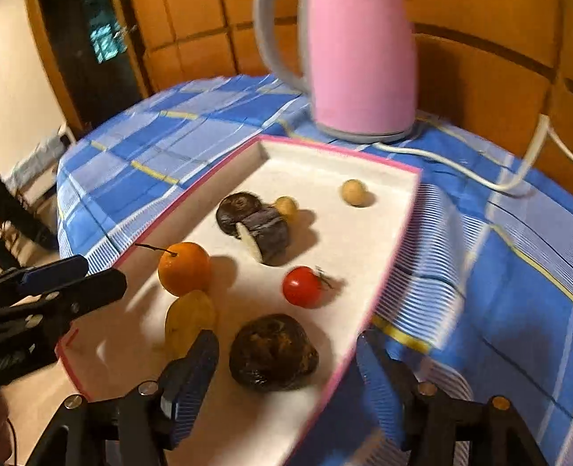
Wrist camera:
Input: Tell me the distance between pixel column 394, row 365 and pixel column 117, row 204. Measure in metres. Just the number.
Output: 0.352
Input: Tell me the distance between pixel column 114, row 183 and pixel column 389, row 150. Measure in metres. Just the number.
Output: 0.387
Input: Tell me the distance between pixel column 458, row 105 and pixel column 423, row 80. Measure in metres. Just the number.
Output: 0.070
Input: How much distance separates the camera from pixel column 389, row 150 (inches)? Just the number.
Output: 11.6
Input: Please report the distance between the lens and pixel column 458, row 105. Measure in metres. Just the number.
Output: 0.340
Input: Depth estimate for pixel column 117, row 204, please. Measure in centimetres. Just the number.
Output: 30.6
